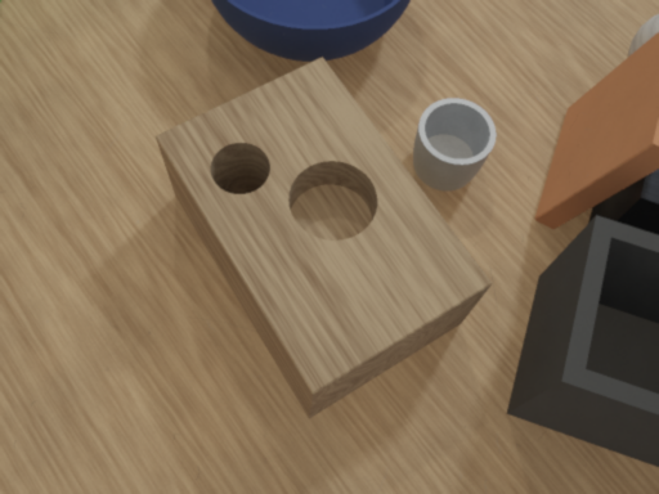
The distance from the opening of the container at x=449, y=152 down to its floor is 2.2 centimeters.
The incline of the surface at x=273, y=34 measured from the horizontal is 86°.
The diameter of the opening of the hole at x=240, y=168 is 2.1 centimeters.
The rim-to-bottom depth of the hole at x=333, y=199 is 1.8 centimeters.
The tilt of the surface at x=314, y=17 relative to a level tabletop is 0°.
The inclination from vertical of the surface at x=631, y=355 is 90°.
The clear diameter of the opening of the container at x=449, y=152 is 2.6 centimeters.
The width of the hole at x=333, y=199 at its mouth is 3.1 centimeters.
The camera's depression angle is 67°.
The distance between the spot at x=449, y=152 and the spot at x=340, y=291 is 10.3 centimeters.
